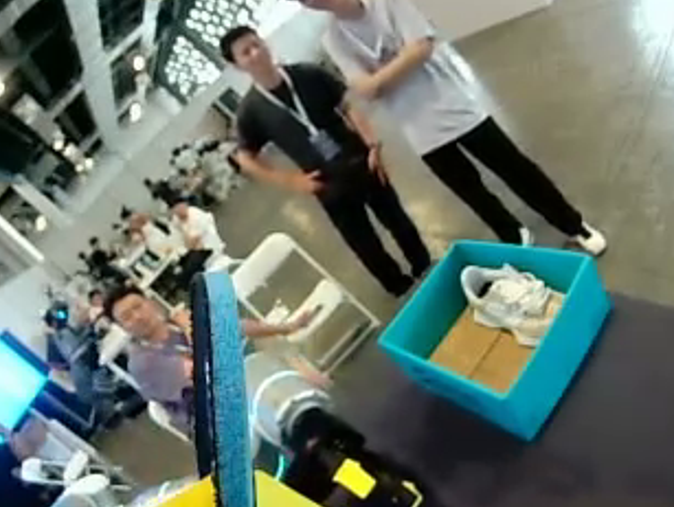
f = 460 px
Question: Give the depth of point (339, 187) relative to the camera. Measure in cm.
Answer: 216.5cm.

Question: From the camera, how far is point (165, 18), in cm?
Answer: 603.9cm.

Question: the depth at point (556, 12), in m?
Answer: 4.393m.

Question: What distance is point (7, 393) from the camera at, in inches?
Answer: 71.5in.

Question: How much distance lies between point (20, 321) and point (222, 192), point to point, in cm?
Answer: 340.5cm.

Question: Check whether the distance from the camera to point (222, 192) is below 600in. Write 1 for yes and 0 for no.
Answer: 1

